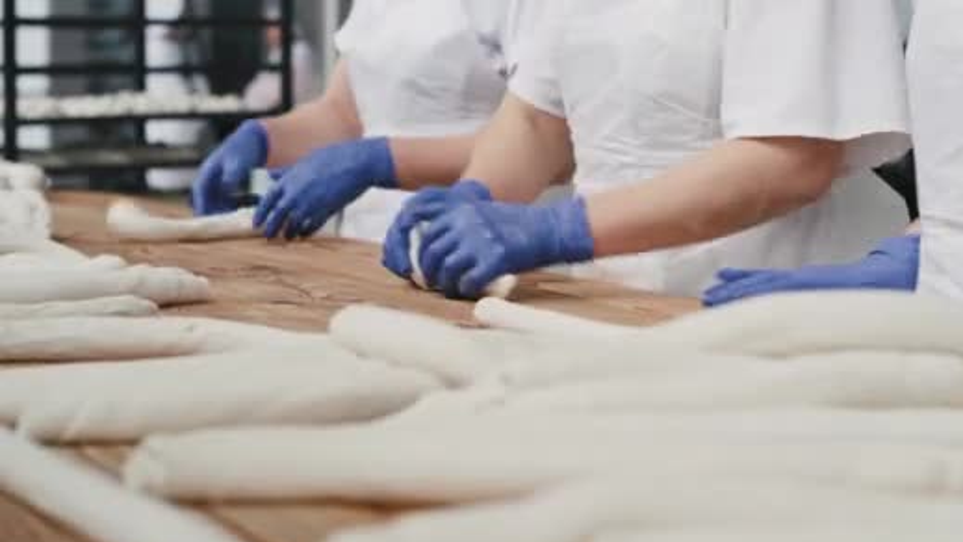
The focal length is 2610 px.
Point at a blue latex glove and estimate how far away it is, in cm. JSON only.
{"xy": [826, 277], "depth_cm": 229.4}
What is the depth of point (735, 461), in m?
1.56
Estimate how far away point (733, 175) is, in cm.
247.8
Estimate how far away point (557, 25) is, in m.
2.72
